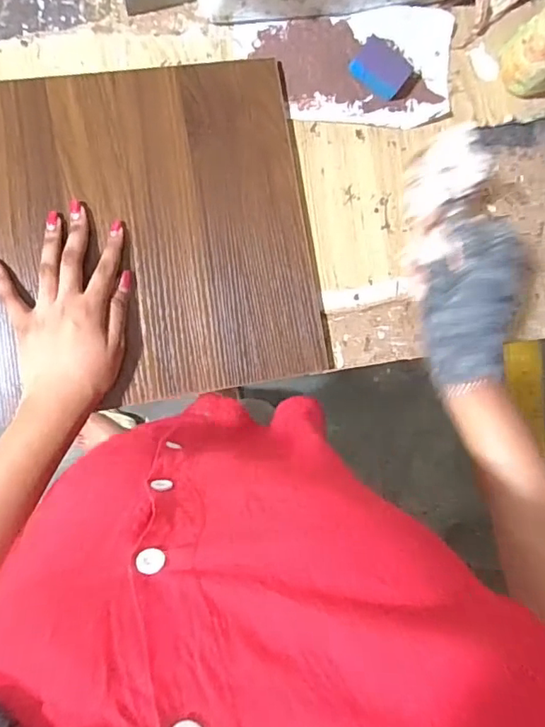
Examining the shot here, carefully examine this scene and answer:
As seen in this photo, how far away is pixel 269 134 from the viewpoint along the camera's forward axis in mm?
497

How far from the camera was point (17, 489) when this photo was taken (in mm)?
388

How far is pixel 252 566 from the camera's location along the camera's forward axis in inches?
8.90

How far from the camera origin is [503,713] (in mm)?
185

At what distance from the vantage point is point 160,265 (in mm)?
484

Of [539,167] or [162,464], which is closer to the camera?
[162,464]

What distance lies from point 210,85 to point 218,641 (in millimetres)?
474

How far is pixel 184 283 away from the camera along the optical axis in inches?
19.25

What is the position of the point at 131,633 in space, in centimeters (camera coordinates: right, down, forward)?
(-5.3, 10.0, 20.1)

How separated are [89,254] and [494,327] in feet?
1.185

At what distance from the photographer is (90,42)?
0.481 m

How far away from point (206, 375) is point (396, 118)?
1.106 feet

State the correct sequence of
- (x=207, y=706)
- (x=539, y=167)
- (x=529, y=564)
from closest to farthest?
(x=207, y=706) < (x=529, y=564) < (x=539, y=167)

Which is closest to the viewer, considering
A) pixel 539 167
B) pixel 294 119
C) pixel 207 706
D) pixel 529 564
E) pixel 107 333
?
pixel 207 706

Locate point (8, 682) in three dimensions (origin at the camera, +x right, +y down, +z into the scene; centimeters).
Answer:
(-9.5, 11.4, 19.1)

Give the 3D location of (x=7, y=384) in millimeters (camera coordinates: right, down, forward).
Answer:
(-245, 18, 468)

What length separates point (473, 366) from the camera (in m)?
0.428

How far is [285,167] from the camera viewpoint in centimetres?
50.2

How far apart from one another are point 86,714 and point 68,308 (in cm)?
32.6

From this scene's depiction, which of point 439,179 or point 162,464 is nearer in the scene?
point 162,464

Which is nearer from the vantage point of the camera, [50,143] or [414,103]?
[50,143]

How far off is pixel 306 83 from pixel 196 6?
0.138 metres

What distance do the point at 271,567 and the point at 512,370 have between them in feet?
5.023
